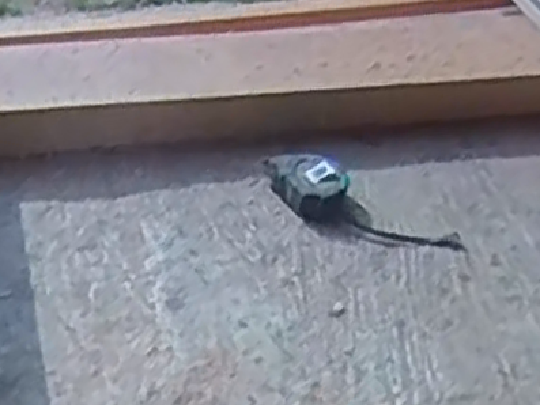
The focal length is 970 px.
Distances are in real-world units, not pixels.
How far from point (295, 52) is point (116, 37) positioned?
0.642 ft

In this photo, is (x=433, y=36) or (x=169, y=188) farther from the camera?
(x=433, y=36)

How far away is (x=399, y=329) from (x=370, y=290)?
51mm

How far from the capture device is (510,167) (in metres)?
1.025

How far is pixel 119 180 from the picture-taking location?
963mm

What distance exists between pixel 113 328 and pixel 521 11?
62.9cm

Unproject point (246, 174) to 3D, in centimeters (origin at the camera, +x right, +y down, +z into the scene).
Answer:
(-2.4, -2.8, 97.6)

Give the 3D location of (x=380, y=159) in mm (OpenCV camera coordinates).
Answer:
(116, -45, 1026)

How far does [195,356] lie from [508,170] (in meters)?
0.406

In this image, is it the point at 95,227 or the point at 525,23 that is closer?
the point at 95,227

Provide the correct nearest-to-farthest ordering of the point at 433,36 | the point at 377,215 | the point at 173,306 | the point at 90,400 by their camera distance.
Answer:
1. the point at 90,400
2. the point at 173,306
3. the point at 377,215
4. the point at 433,36

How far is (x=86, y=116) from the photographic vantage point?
95.9 cm

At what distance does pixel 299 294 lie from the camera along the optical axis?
2.886ft

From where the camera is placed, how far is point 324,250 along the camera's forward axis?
0.922 meters

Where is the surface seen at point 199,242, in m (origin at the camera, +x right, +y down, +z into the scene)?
(-0.067, 0.038, 0.916)

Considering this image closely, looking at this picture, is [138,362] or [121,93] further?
[121,93]

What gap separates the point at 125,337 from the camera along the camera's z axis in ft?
2.708

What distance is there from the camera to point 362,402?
2.604ft

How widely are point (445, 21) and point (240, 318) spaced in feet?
1.554

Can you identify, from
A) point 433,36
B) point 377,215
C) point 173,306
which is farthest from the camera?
point 433,36

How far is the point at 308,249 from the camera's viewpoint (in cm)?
91.8

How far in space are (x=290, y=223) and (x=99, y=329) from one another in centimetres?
21.7

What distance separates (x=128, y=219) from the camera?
0.934 m
